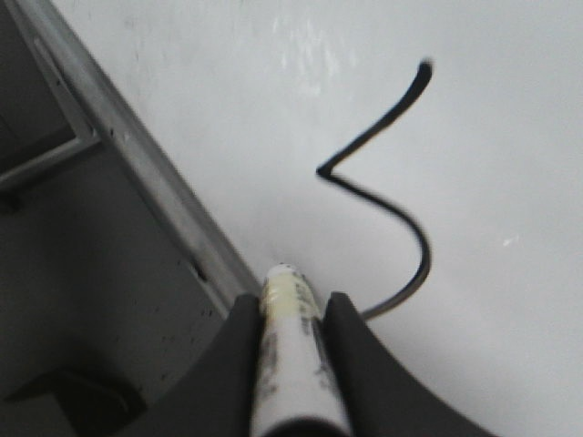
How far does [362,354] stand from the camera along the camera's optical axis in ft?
0.272

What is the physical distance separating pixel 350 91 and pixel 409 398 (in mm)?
132

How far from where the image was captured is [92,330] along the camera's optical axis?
1008 millimetres

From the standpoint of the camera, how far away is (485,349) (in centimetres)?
16.2

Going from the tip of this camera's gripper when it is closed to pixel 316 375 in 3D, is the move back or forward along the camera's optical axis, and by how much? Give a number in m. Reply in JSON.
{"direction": "back", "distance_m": 0.043}

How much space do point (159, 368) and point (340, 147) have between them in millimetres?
932

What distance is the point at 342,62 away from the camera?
177mm

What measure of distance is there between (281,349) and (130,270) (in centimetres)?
108.6

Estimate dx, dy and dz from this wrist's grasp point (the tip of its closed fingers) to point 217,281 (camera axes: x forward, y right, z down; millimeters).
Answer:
(88, -37, 2)

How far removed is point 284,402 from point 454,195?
11.6cm

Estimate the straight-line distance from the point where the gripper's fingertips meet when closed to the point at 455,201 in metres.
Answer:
0.080

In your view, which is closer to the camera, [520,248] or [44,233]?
[520,248]

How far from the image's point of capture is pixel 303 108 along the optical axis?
18.7cm

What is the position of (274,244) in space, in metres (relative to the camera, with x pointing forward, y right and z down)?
(0.200, -0.009, 0.016)

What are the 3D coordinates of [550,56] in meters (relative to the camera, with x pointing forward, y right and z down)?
(0.142, 0.080, -0.048)

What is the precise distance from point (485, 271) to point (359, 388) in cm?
10.4

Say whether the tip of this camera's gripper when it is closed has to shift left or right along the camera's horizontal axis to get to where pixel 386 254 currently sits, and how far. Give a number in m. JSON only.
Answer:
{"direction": "right", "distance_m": 0.036}

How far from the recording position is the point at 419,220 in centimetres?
16.9

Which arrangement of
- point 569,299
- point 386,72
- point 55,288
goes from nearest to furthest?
point 569,299, point 386,72, point 55,288

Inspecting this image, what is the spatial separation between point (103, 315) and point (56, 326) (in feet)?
0.331

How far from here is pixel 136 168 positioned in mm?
228

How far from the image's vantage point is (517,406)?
159 millimetres

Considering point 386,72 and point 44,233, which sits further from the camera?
point 44,233

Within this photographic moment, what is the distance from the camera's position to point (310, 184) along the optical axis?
0.621 feet

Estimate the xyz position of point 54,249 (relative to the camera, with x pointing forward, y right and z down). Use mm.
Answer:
(1097, -588, 100)

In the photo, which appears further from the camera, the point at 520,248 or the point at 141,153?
the point at 141,153

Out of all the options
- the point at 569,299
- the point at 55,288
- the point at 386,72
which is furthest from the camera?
the point at 55,288
